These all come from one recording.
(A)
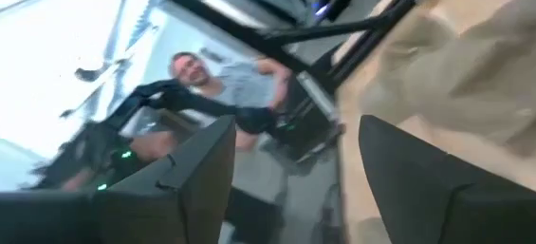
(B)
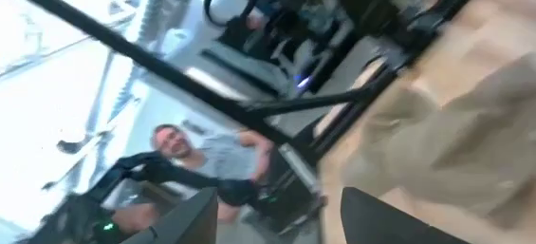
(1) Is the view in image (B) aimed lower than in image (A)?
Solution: No.
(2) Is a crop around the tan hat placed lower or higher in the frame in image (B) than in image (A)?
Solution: Lower.
